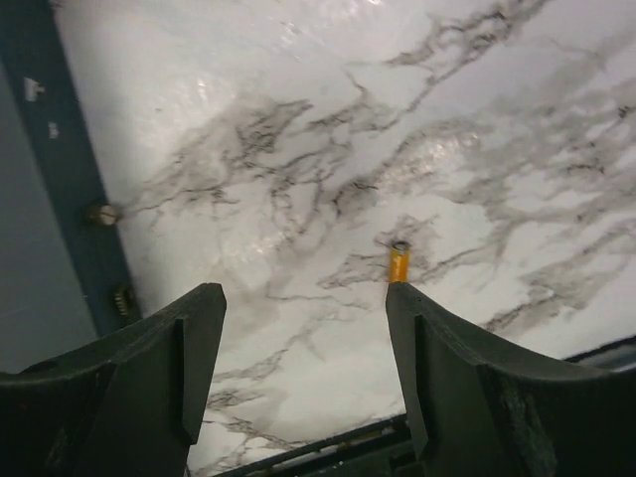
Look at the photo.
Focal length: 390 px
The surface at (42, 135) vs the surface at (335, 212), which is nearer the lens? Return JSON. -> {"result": "surface at (42, 135)"}
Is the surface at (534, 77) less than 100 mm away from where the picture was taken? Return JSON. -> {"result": false}
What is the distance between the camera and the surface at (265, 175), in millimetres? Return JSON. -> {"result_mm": 204}
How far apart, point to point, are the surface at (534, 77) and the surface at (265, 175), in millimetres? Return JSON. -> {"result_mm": 139}
